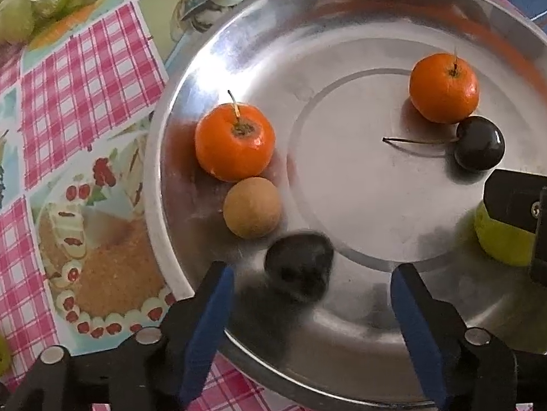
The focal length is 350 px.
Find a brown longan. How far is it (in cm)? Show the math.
Position in the image: (251, 206)
Edges: (243, 180), (262, 238)
Apparent size = sqrt((262 - 243)**2 + (238 - 180)**2) = 61 px
True size ~ 2.6 cm
Depth = focal length * true size / apparent size = 350 * 2.6 / 61 = 14.9 cm
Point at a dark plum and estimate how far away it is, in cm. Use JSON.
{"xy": [298, 266], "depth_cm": 13.0}
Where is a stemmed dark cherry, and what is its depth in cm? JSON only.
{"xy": [478, 143], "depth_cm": 14.9}
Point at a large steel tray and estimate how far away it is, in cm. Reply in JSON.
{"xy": [359, 5], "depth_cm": 19.3}
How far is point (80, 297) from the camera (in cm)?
14.8
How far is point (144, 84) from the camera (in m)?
0.20
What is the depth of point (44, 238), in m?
0.16
